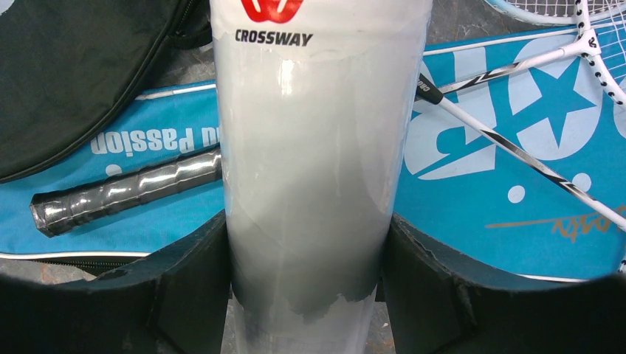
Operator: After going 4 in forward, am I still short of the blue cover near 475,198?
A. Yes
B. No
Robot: B. No
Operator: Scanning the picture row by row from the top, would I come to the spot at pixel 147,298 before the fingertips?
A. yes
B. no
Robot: B. no
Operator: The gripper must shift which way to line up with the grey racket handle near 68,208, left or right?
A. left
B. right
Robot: A. left
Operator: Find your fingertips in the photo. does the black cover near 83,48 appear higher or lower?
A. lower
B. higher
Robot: B. higher
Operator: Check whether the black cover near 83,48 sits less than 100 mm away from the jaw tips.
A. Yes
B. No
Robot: B. No
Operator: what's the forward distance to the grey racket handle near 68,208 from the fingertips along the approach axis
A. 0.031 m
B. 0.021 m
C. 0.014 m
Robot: A. 0.031 m
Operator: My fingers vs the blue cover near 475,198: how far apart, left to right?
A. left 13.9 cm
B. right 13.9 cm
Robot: B. right 13.9 cm
